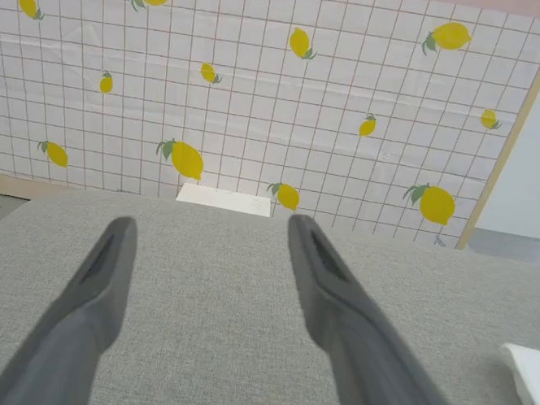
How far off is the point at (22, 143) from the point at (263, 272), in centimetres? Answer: That's roughly 89.2 cm.
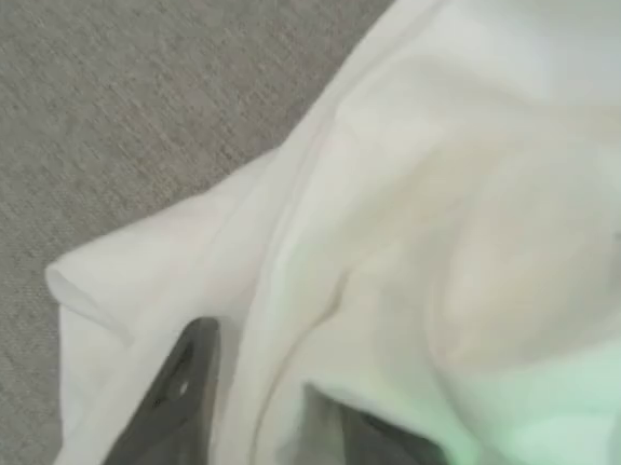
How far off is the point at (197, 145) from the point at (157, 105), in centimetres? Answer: That's roughly 1.4 cm.
